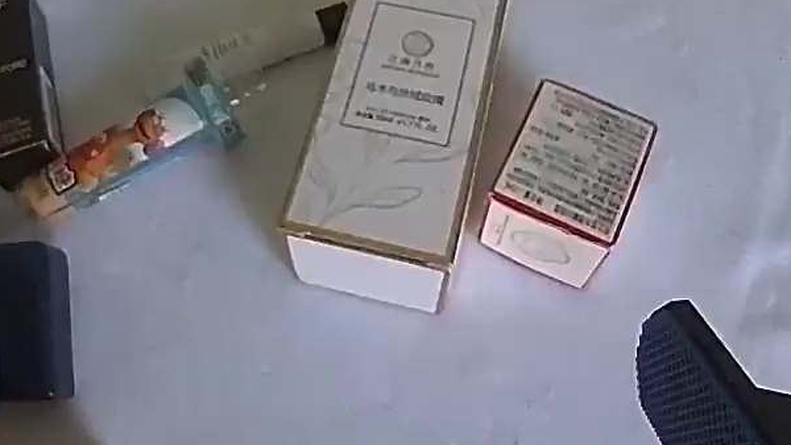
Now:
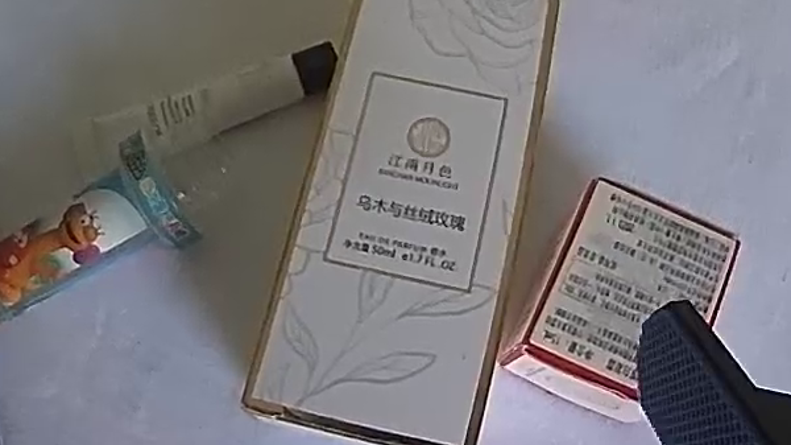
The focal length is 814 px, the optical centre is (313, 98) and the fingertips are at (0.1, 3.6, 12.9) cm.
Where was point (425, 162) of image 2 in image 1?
[415, 60]
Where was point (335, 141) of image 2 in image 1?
[349, 48]
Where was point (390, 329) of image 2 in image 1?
[389, 170]
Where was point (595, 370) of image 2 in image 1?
[544, 212]
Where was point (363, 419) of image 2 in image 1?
[370, 233]
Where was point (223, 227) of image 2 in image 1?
[261, 131]
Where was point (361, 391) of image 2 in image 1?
[368, 214]
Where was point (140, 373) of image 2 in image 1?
[189, 251]
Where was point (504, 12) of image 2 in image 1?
out of view
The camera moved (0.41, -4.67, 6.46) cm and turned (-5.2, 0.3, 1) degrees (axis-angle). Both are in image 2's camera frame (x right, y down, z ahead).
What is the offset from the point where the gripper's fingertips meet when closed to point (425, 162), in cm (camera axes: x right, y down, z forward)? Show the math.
In image 1: (415, 60)
Lens distortion: small
Corrected for the turn = (415, 60) rotated by (5.2, -0.3, -1) degrees = (410, -16)
Disparity in y = -16 - 162 = -178 px
Pixels from centre = -16 - 98 = -114 px
Depth = (focal length * move down - pixels from centre * move ahead) / disparity = (814 * (-4.67) - (-114) * 6.46) / (-178) = (-3801.38 - (-736.44)) / (-178) = -3064.94 / (-178) = 17.2 cm
Right of the camera = (x - centre x) * depth / focal length = (425 - 313) * 17.2 / 814 = 2.4 cm
Down from the camera = (y - centre y) * depth / focal length = (162 - 98) * 17.2 / 814 = 1.4 cm
From the fingertips = (right, down, depth) - fingertips = (2.4, 1.4, 17.2) - (0.1, 3.6, 12.9) = (2.3, -2.2, 4.3) cm
Is that point where the fingertips would close? no
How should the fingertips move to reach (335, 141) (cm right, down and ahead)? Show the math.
In image 1: (349, 48)
Lens distortion: small
Corrected for the turn = (349, 48) rotated by (5.2, -0.3, -1) degrees = (344, -27)
Disparity in y = -27 - 141 = -168 px
Pixels from centre = -27 - 98 = -125 px
Depth = (focal length * move down - pixels from centre * move ahead) / disparity = (814 * (-4.67) - (-125) * 6.46) / (-168) = (-3801.38 - (-807.5)) / (-168) = -2993.88 / (-168) = 17.8 cm
Right of the camera = (x - centre x) * depth / focal length = (335 - 313) * 17.8 / 814 = 0.5 cm
Down from the camera = (y - centre y) * depth / focal length = (141 - 98) * 17.8 / 814 = 0.9 cm
From the fingertips = (right, down, depth) - fingertips = (0.5, 0.9, 17.8) - (0.1, 3.6, 12.9) = (0.4, -2.7, 4.9) cm
Is that point where the fingertips would close? no
